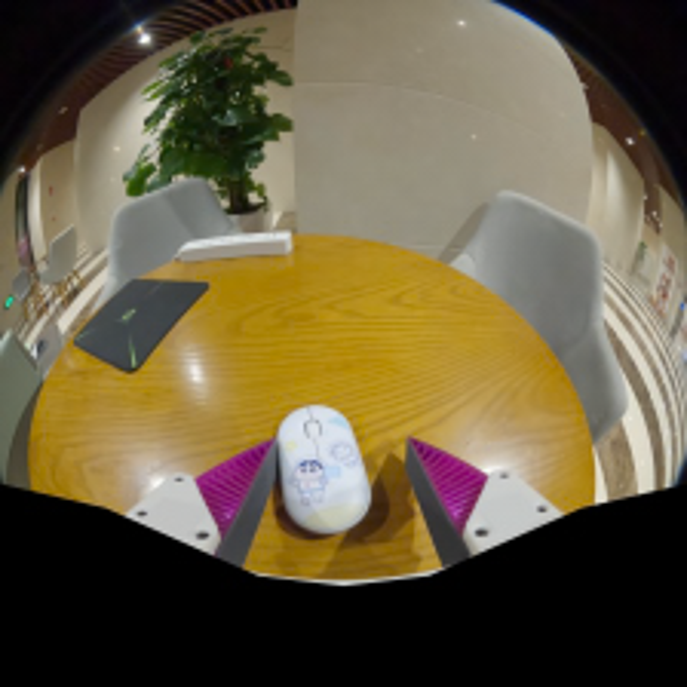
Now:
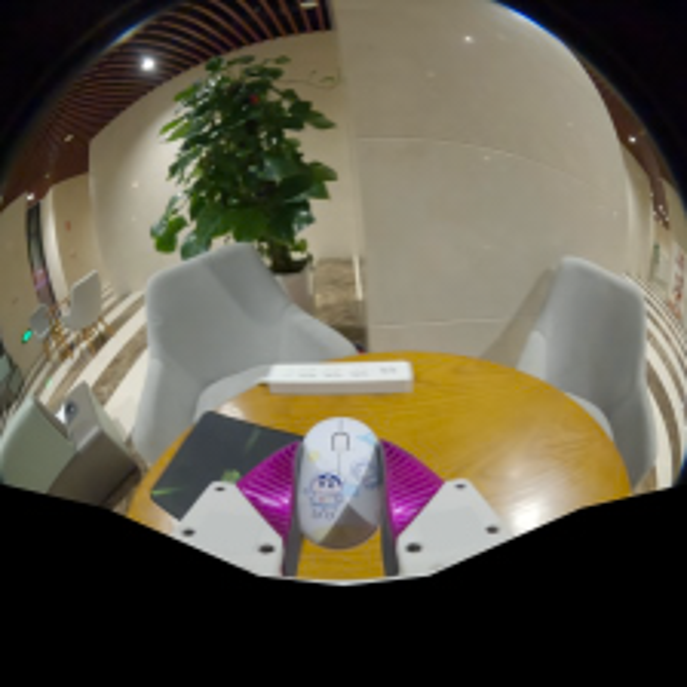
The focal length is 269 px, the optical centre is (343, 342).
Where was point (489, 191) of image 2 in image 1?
[417, 126]
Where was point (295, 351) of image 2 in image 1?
hidden
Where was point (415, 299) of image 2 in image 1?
[342, 219]
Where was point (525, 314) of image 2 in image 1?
[462, 247]
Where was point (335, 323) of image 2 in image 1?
hidden
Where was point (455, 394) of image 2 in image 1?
[332, 258]
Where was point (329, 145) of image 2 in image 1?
[304, 105]
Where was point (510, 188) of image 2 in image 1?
[442, 125]
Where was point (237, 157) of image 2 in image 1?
[203, 108]
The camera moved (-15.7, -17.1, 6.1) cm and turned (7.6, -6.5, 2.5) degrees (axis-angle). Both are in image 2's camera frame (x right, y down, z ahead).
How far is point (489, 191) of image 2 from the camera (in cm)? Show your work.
In image 1: (417, 126)
Lens distortion: too large to triangulate
Depth ≈ 64.1 cm
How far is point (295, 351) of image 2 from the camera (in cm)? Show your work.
In image 1: hidden, so can't triangulate
Depth ≈ 90.5 cm
